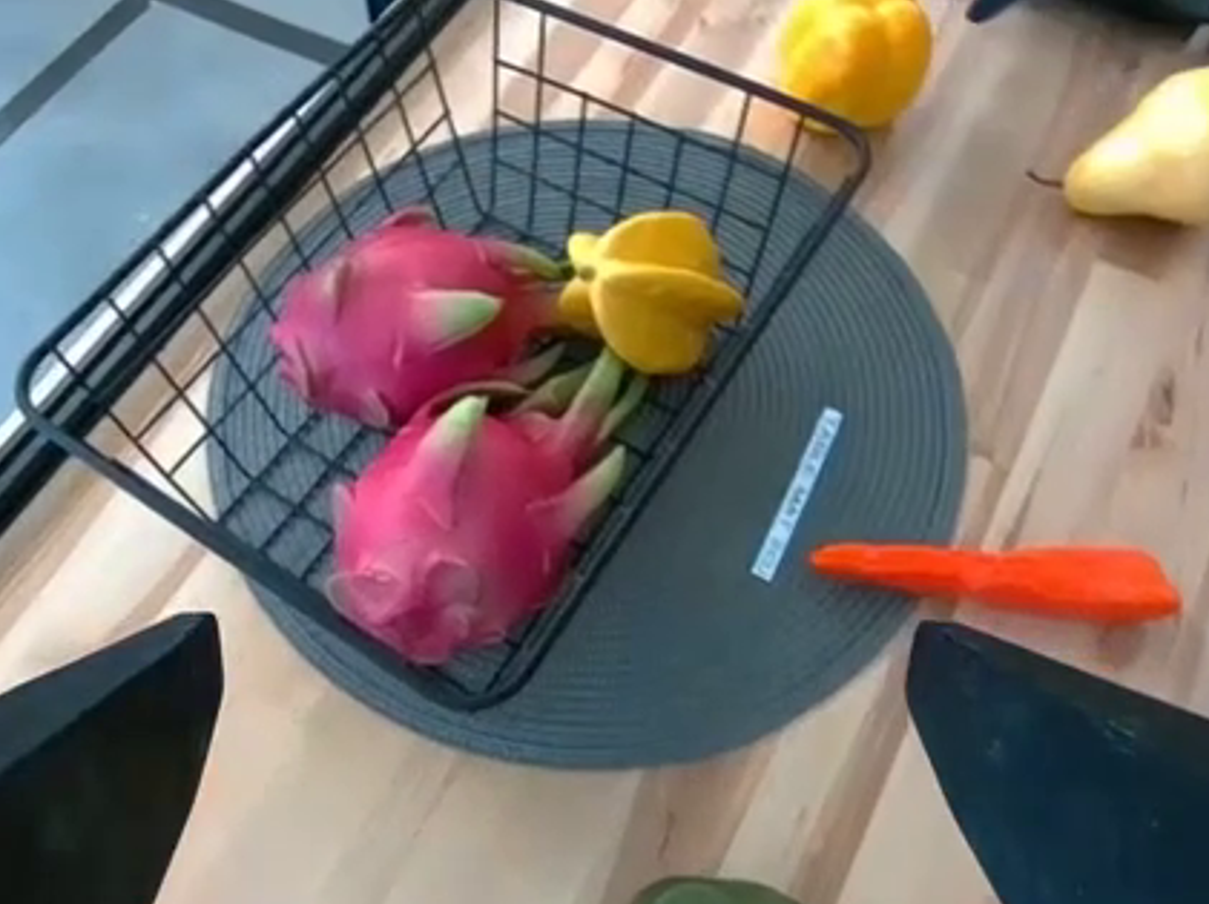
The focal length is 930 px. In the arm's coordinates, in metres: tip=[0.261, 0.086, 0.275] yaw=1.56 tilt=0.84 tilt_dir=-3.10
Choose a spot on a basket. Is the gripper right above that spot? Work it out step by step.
Basket: pixel (228, 434)
Going straight down, the gripper lands at: (578, 900)
Gap right in the picture: about -0.169 m
Gap up in the picture: about 0.219 m
Picture right, in the arm's axes = (cos(yaw), sin(yaw)) = (cos(1.56), sin(1.56)) = (0.011, 1.000)
Picture up, in the arm's axes = (-sin(yaw), cos(yaw)) = (-1.000, 0.011)
Move = gap right * picture right + gap up * picture up = -0.169 * (0.011, 1.000) + 0.219 * (-1.000, 0.011) = (-0.221, -0.167) m
Target = tip + move = (0.261, 0.086) + (-0.221, -0.167) = (0.040, -0.081) m
Length of the move = sqrt((-0.221)^2 + (-0.167)^2) = 0.277 m
Lined up (within 0.02 m)? 0.277 >= 0.02, so no
